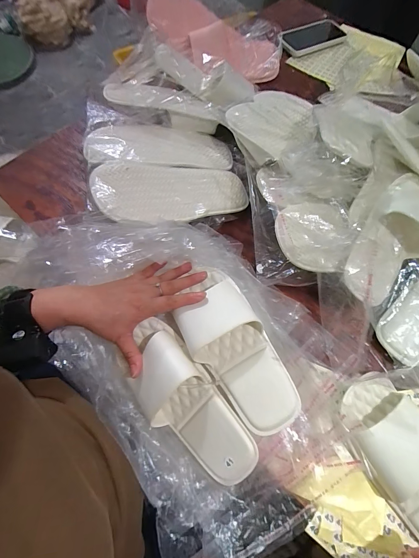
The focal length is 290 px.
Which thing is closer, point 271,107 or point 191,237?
point 191,237

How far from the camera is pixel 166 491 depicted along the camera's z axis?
1.155 feet

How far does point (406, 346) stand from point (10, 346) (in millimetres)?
507

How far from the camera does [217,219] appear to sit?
0.47 m

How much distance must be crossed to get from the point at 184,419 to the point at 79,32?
208.9cm

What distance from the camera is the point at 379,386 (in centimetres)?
38.7

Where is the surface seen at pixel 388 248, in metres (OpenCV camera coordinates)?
(0.247, -0.042, 0.396)

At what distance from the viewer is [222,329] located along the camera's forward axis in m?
0.34

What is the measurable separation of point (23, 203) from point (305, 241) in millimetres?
454

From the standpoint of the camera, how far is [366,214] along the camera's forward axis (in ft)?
1.44

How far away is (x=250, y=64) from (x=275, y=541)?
794 mm

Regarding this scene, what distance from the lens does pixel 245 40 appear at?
1.938 feet

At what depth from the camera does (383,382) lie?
38.9cm

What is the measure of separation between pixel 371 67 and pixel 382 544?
71.3 cm

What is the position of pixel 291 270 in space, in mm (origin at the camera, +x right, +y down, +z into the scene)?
(109, -11, 384)

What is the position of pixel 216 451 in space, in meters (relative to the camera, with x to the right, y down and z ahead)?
(0.009, 0.211, 0.349)

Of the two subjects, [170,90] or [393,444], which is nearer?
[393,444]

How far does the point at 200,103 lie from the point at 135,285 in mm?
366

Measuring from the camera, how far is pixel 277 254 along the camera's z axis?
385 millimetres

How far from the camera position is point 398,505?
1.130ft

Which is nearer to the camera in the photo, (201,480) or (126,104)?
(201,480)
